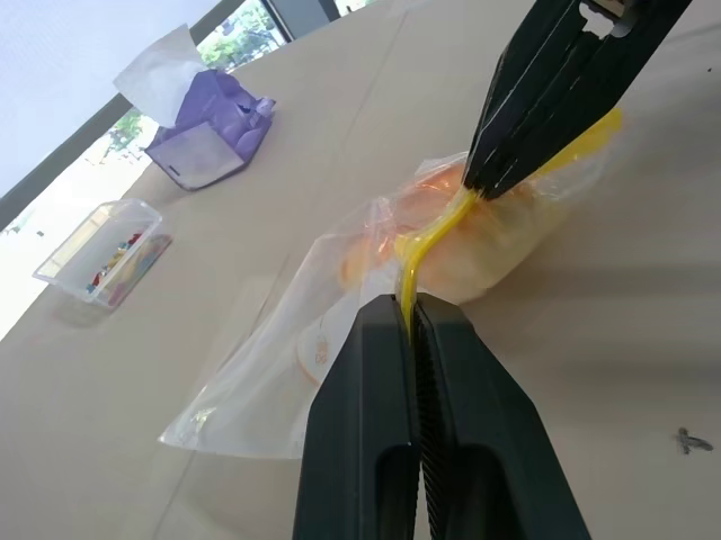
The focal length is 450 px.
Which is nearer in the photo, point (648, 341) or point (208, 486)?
point (648, 341)

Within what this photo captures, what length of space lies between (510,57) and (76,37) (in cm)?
81.4

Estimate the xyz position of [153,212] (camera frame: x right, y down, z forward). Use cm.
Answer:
(-18.4, -5.7, 39.1)

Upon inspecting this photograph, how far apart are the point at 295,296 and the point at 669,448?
17.5 cm

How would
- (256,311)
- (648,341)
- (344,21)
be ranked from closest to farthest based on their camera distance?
1. (648,341)
2. (256,311)
3. (344,21)

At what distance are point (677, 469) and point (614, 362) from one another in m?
0.038

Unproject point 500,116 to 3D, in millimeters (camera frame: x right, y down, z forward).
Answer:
(39, -44, 122)

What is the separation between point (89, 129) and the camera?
70.1 cm

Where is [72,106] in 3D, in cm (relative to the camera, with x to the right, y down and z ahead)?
(-44.8, -26.5, 67.8)

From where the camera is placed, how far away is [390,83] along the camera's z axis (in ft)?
1.253

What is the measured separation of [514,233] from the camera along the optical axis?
16.0cm

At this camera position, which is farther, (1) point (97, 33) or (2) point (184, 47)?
(1) point (97, 33)

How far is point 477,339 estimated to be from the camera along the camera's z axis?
0.252 feet

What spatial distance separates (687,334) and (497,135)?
9.8 cm

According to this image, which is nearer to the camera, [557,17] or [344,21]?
[557,17]

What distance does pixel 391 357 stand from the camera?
7.2cm

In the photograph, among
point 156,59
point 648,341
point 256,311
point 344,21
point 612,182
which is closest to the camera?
point 648,341

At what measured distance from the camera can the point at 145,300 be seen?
0.354 meters

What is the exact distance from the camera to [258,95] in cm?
54.3

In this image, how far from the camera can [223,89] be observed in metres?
0.421

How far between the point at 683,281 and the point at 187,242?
0.349 metres

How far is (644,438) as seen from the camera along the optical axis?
138mm
